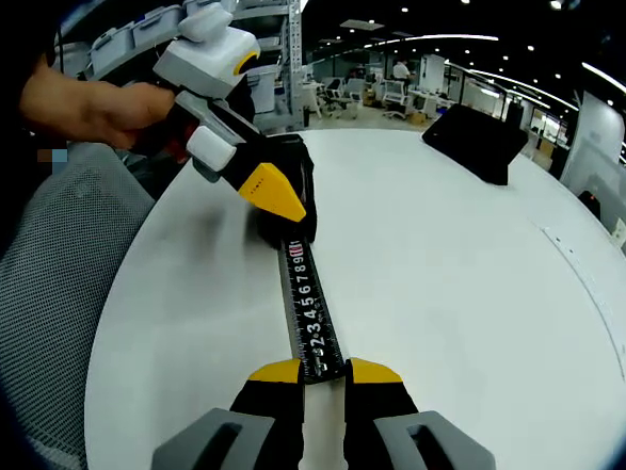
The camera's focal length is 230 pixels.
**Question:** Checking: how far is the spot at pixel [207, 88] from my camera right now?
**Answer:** approximately 142 mm

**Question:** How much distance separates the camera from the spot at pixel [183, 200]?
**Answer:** approximately 290 mm

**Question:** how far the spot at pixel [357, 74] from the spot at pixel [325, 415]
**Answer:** approximately 5579 mm

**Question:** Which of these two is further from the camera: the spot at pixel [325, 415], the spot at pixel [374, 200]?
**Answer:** the spot at pixel [374, 200]

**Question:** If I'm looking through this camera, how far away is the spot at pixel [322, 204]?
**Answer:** approximately 254 mm

